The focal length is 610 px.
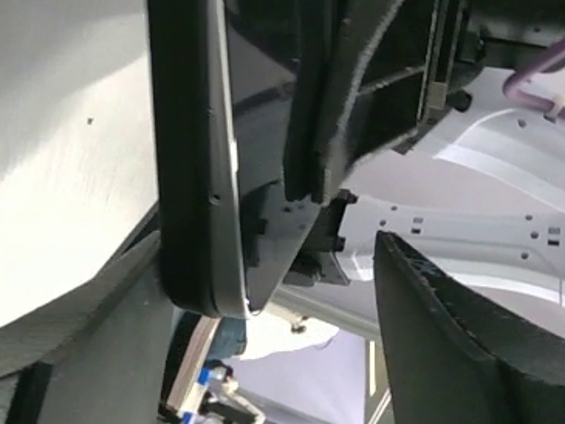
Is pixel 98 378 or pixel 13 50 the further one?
pixel 13 50

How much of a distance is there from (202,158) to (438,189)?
2.558ft

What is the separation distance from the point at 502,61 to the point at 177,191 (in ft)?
0.775

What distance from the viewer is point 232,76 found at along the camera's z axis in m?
0.119

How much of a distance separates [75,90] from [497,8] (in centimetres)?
19.4

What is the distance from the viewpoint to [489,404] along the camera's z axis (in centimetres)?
6.9

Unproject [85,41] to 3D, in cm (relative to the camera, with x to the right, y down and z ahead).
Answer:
(-5.5, -4.8, 16.7)

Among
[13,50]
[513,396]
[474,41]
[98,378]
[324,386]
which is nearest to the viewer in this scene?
[513,396]

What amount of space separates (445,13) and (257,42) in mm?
107

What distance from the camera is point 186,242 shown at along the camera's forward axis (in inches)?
5.10

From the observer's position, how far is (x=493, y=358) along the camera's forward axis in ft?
0.243

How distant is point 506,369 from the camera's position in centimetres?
6.8

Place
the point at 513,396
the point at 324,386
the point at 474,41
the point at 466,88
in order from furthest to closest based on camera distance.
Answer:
the point at 324,386, the point at 466,88, the point at 474,41, the point at 513,396

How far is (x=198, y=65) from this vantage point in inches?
4.48

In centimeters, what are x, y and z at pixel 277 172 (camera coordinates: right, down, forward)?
(-0.1, -1.0, 15.0)

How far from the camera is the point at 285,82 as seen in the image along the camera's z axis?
0.488 ft

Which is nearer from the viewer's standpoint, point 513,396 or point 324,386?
point 513,396

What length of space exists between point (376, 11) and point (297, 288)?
851 millimetres

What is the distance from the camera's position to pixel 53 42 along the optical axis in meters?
0.148

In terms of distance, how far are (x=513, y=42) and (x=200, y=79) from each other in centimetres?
22.5

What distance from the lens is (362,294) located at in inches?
39.03

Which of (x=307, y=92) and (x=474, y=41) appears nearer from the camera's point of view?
(x=307, y=92)

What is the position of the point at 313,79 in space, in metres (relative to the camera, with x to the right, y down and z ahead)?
(0.008, -0.035, 0.157)
